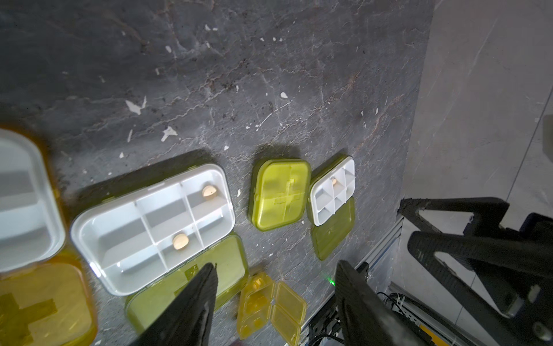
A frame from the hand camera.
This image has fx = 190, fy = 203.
**Question:** Is the gripper going to be short of the small amber box located at (271, 306) even after moving 5.2 cm in the direction it points?
**Answer:** yes

**Question:** What translation, sideways and vertical only, points the jaws at the small amber box located at (271, 306) in cm? Roughly is fine.
**Answer:** 1 cm to the left, 16 cm down

